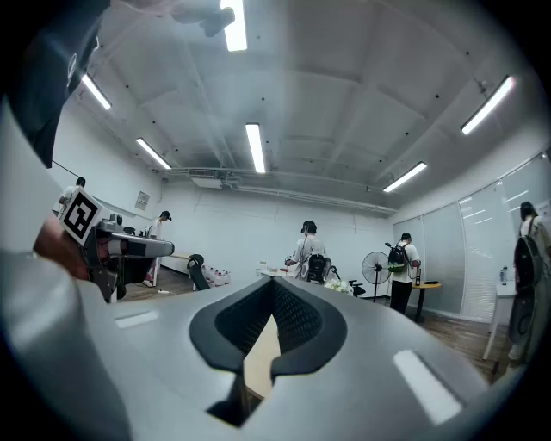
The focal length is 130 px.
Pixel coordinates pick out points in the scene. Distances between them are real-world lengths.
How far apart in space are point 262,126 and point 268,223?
250.1 centimetres

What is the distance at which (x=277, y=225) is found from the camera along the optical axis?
369.6cm

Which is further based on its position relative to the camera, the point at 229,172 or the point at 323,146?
the point at 229,172

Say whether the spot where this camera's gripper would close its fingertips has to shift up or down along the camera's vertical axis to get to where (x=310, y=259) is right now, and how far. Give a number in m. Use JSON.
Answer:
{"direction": "down", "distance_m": 0.488}

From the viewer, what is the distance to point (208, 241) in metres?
3.604

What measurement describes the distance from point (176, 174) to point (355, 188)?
5997 millimetres

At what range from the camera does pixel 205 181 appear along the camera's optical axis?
11.679 feet

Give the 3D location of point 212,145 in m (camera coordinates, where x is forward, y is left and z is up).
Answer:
(2.848, 1.561, 1.779)

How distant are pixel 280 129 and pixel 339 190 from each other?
263.2cm

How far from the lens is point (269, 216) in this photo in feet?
12.387

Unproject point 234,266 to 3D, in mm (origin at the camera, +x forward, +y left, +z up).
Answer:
(3388, 1105, -1407)

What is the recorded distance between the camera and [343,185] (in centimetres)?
394.1

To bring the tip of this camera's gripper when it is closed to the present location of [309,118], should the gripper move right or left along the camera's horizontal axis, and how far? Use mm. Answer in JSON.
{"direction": "right", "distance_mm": 730}

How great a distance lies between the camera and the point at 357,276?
10.550 feet

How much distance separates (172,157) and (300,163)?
157.19 inches

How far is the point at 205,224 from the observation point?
3.763m

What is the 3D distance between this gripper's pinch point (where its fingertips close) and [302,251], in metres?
1.721

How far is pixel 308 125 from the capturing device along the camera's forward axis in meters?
2.427

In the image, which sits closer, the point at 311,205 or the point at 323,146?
the point at 323,146

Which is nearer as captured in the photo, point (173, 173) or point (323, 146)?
point (323, 146)

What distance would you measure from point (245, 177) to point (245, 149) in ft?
3.109

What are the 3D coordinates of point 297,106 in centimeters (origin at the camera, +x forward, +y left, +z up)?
(203.8, -44.2, 210.3)

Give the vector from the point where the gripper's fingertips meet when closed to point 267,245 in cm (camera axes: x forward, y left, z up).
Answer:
(343.2, 19.0, -75.3)

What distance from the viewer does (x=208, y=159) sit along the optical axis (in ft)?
11.592

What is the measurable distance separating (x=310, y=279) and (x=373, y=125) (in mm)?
3212
